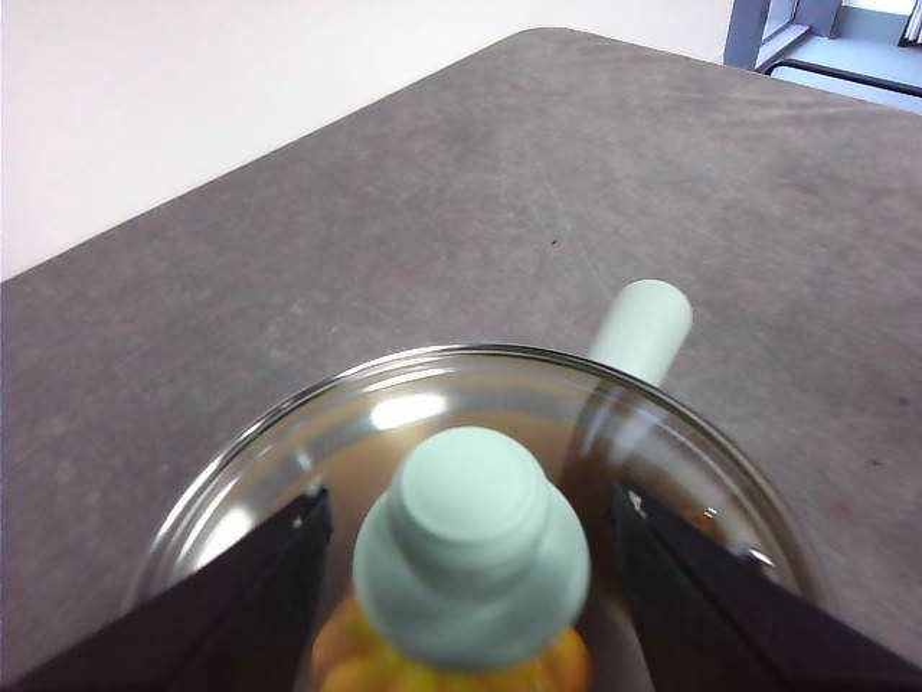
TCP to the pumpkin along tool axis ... 17 mm.
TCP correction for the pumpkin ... 29 mm left and 55 mm down.
